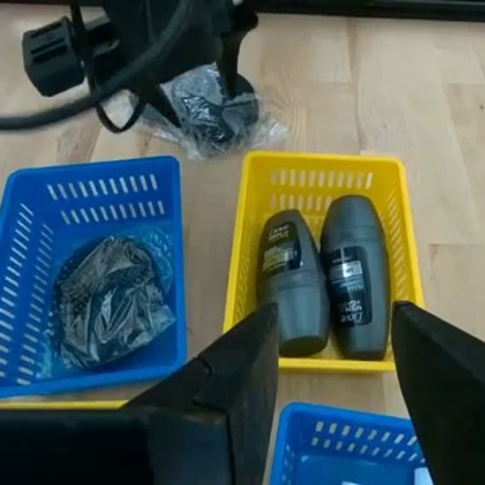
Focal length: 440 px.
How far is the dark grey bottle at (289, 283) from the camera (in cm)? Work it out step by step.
Real size ≈ 4.3 cm
Opposite edges: (258, 287), (324, 279)
Size in pixels = sqrt((324 - 258)^2 + (287 - 279)^2) = 66 px
Depth = focal length * real size / size in pixels = 440 * 4.3 / 66 = 28.7 cm
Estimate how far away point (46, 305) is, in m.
0.30
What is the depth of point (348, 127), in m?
0.41
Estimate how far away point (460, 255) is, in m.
0.34
